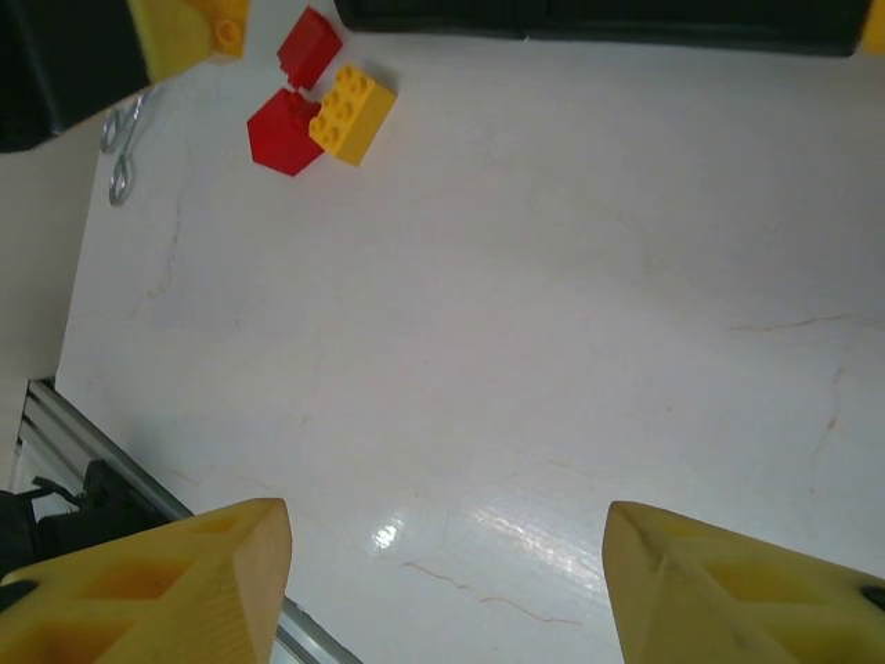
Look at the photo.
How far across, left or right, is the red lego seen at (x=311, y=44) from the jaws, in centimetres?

8.5 cm to the left

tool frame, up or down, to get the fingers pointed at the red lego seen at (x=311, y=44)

up

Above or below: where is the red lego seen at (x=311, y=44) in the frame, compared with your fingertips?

above

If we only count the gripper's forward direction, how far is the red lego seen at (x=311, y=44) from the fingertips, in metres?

0.315 m

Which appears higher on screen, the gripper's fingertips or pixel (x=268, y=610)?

the gripper's fingertips

